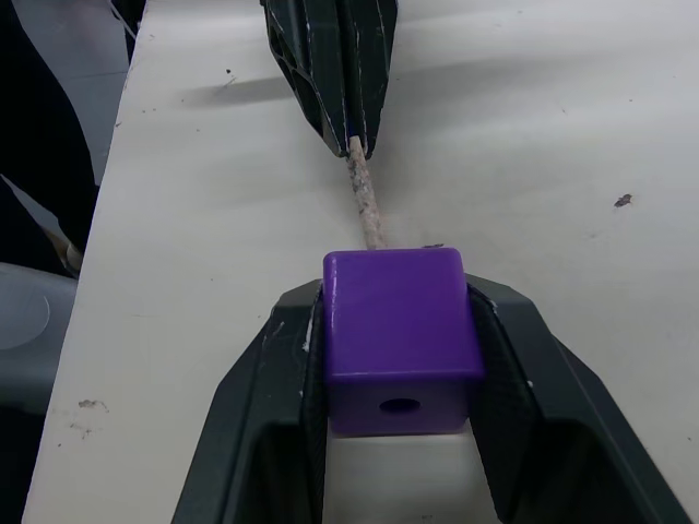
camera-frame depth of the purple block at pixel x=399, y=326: 7.7 cm
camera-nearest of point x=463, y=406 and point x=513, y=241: Point x=463, y=406
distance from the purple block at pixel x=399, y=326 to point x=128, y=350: 7.0 cm
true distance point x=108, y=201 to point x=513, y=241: 12.6 cm
